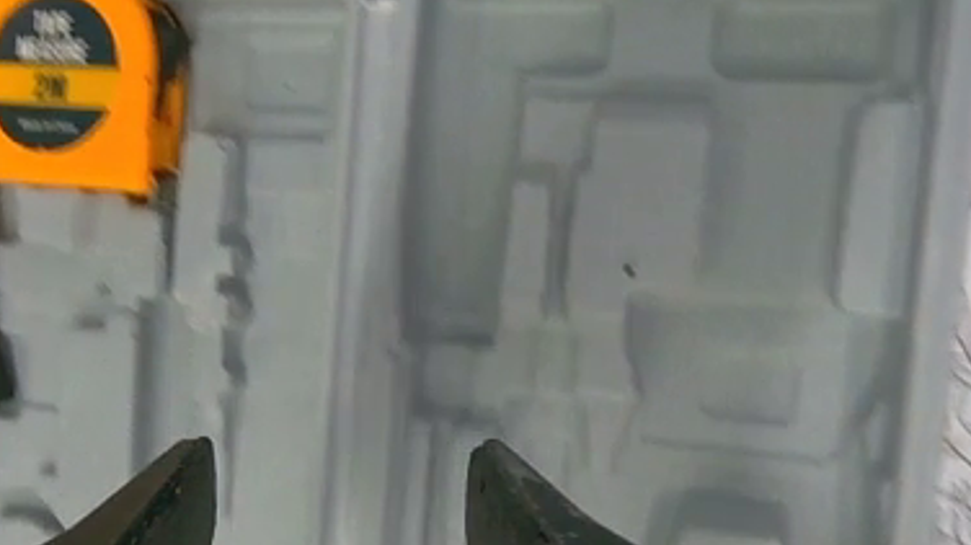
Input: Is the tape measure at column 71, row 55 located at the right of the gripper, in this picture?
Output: no
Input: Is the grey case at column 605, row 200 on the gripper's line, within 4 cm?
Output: no
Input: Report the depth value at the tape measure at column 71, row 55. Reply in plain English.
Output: The distance from the camera to the tape measure at column 71, row 55 is 25.4 cm.
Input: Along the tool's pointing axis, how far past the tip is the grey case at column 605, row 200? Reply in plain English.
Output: The remaining forward travel before the fingers are even with the grey case at column 605, row 200 is 8.7 cm.
